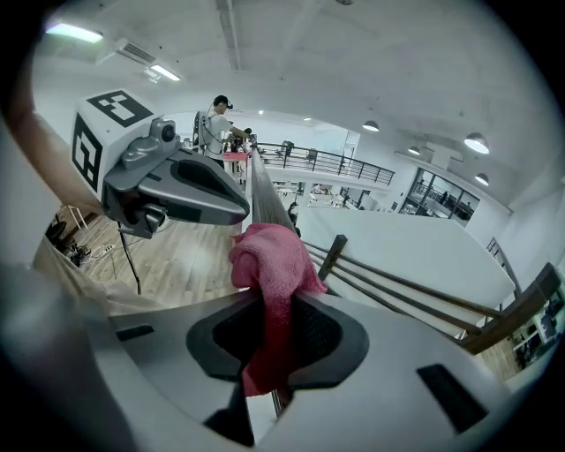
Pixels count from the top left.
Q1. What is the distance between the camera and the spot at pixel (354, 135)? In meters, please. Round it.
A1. Somewhere near 5.35 meters.

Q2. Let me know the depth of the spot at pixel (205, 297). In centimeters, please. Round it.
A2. That's 103 centimeters.

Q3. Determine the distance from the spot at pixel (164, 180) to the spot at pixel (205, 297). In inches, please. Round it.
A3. 51 inches or so.

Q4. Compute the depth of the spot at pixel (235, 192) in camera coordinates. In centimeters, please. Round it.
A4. The camera is 15 centimeters from the spot at pixel (235, 192).

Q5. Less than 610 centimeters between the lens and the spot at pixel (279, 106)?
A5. yes

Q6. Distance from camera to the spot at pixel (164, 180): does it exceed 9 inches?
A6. no

